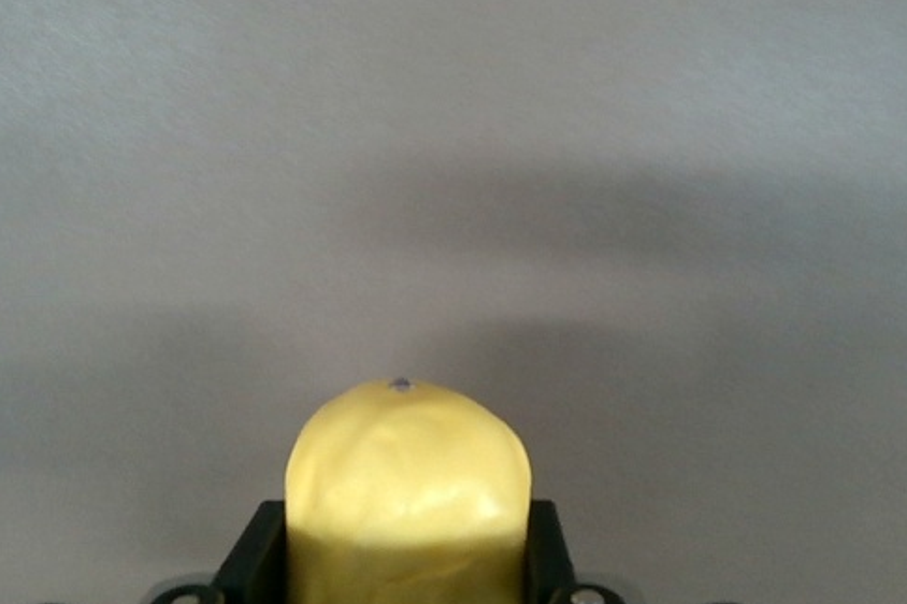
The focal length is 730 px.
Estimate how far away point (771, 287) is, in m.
0.257
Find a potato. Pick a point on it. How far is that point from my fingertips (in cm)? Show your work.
Where the fingertips would meet: pixel (407, 569), depth: about 16.4 cm
Potato: pixel (401, 561), depth: about 12.8 cm
Ahead = object depth - fingertip depth = 12.8 - 16.4 = -3.6 cm
Right of the fingertips: about 0.1 cm
Down from the fingertips: about -1.5 cm
Distance = sqrt(ahead^2 + right^2 + down^2) = sqrt((-3.6)^2 + 0.1^2 + (-1.5)^2) = 3.9 cm
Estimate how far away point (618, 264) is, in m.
0.250
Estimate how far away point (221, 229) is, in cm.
23.5
